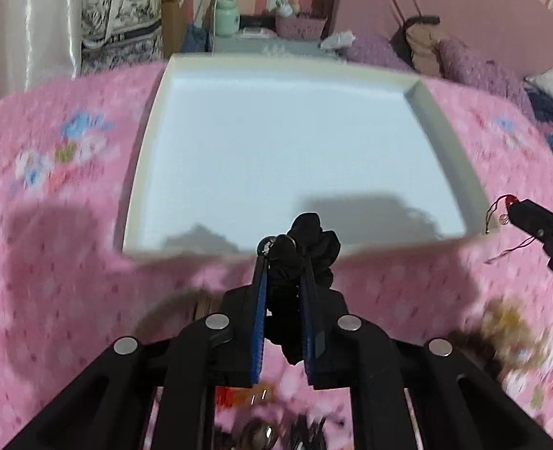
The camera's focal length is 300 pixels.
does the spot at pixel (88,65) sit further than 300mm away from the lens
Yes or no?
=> yes
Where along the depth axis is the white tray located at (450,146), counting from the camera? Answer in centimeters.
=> approximately 29.6cm
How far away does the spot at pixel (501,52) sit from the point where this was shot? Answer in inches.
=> approximately 41.0in
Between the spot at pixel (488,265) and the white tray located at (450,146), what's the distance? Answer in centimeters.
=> approximately 14.4cm
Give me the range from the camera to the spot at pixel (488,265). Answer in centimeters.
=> approximately 24.9cm
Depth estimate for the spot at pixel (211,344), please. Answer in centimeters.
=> approximately 7.0cm
